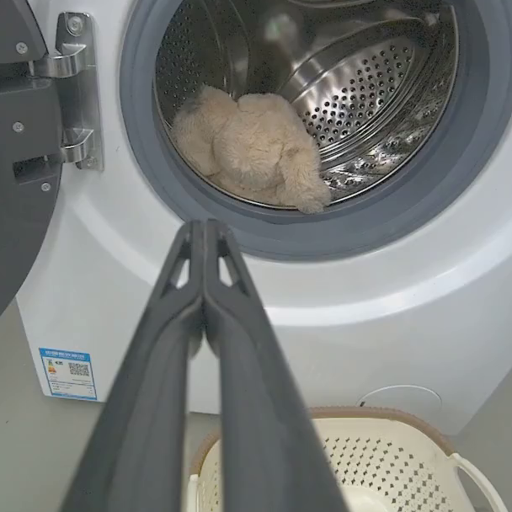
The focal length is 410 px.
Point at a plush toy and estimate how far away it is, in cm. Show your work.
Pixel: (242, 139)
Endpoints: (243, 197), (267, 94)
Apparent span = √((267 - 243)² + (197 - 94)²) = 106 px
Physical span ≈ 12.7 cm
Distance from the camera = focal length × physical span / apparent span = 410 × 12.7 / 106 = 49.1 cm
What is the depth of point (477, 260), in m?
0.420
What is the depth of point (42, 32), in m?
0.331
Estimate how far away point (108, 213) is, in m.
0.433
